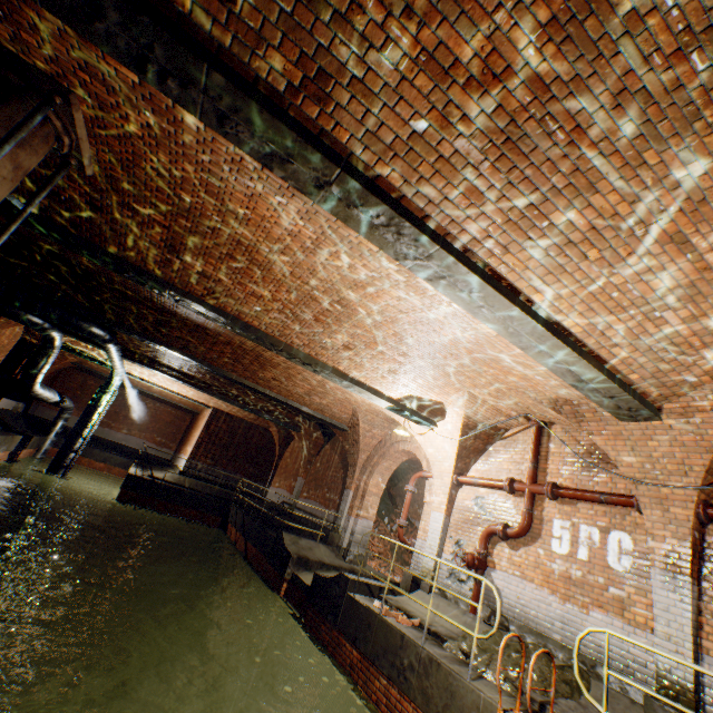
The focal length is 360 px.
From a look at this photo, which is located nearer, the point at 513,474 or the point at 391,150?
the point at 391,150

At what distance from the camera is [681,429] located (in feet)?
17.7

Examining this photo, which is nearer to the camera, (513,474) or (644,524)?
(644,524)

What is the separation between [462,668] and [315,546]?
24.6 feet

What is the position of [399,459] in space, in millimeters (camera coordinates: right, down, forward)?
(1591, 3823, 13227)

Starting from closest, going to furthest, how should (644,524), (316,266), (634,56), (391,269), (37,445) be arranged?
(634,56) → (391,269) → (316,266) → (644,524) → (37,445)

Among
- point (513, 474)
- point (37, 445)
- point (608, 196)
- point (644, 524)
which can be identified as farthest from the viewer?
point (37, 445)

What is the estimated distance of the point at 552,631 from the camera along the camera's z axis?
641 cm

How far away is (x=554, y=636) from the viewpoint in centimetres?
635

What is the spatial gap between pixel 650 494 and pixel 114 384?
71.1 feet

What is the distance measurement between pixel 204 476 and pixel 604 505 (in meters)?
19.1

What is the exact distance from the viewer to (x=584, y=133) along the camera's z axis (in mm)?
2771

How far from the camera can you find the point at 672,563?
5.36 meters

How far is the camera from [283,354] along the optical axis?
832 cm

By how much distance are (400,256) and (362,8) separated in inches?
82.1

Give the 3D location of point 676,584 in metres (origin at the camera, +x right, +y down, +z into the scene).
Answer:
(4.70, 3.34, 5.23)

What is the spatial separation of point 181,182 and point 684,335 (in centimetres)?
663

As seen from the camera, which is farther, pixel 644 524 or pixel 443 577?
pixel 443 577

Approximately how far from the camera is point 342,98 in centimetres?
291

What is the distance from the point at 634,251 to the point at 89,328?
14.4 metres

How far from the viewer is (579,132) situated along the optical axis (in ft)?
9.09

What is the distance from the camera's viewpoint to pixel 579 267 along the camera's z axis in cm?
378

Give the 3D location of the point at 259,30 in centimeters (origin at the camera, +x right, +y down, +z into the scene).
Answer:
(-72, -242, 265)
